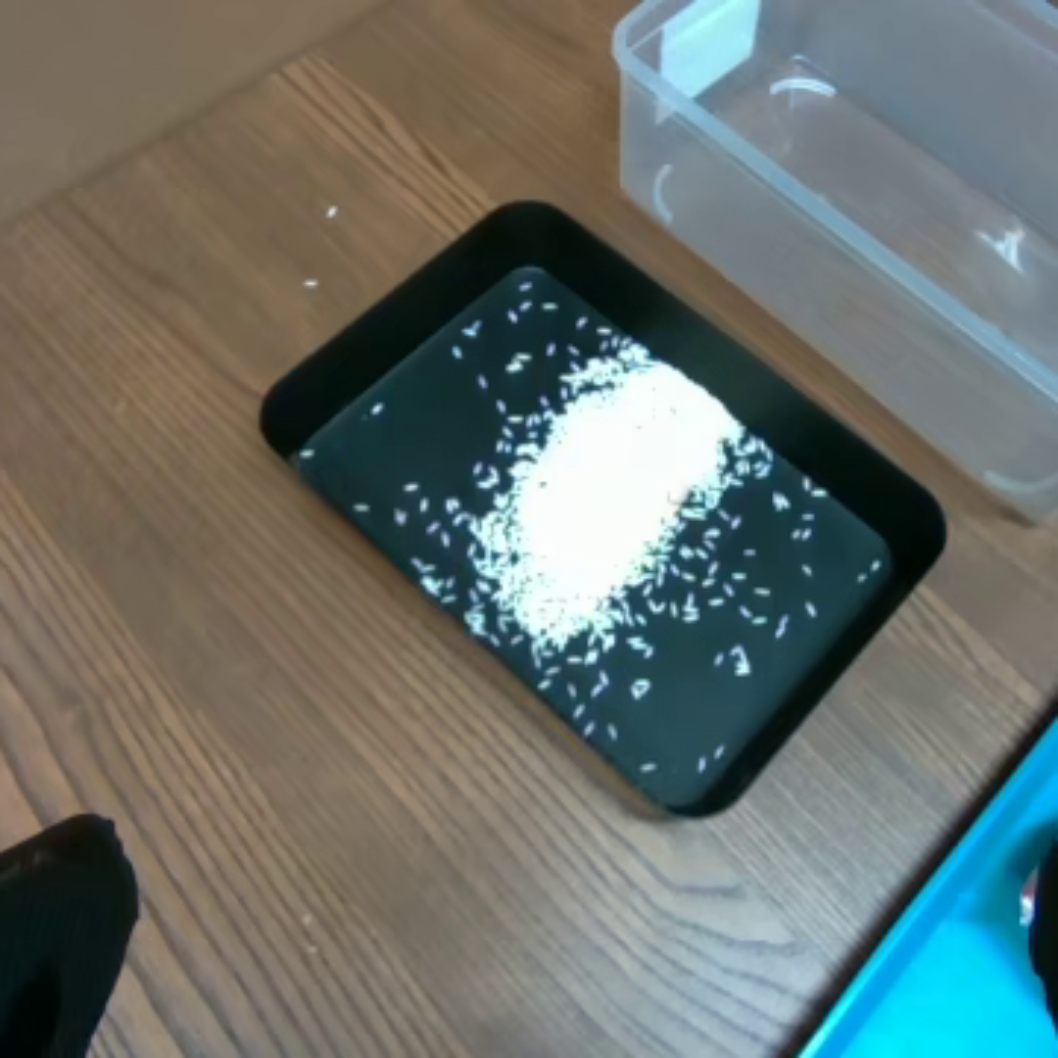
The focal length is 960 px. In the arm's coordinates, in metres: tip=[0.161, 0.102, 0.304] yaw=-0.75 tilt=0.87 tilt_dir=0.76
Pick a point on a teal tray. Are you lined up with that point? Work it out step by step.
Teal tray: at (944, 997)
Spot straight below the gripper: (525, 925)
Error right in the image ≈ 0.167 m
Error up in the image ≈ -0.026 m
Image right, in the arm's axes = (cos(yaw), sin(yaw)) = (cos(-0.75), sin(-0.75)) = (0.732, -0.682)
Image up, in the arm's axes = (-sin(yaw), cos(yaw)) = (0.682, 0.732)
Move = error right × image right + error up × image up = 0.167 × (0.732, -0.682) + (-0.026) × (0.682, 0.732) = (0.105, -0.133) m
Target = tip + move = (0.161, 0.102) + (0.105, -0.133) = (0.266, -0.031) m
Distance to move = √(0.105² + (-0.133)²) = 0.169 m
Lined up (within 0.02 m)? 0.169 ≥ 0.02, so no
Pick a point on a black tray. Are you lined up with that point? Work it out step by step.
Black tray: at (336, 436)
Spot straight below the gripper: (525, 925)
Error right in the image ≈ -0.098 m
Error up in the image ≈ 0.217 m
Image right, in the arm's axes = (cos(yaw), sin(yaw)) = (cos(-0.75), sin(-0.75)) = (0.732, -0.682)
Image up, in the arm's axes = (-sin(yaw), cos(yaw)) = (0.682, 0.732)
Move = error right × image right + error up × image up = -0.098 × (0.732, -0.682) + 0.217 × (0.682, 0.732) = (0.076, 0.226) m
Target = tip + move = (0.161, 0.102) + (0.076, 0.226) = (0.237, 0.328) m
Distance to move = √(0.076² + 0.226²) = 0.238 m
Lined up (within 0.02 m)? 0.238 ≥ 0.02, so no
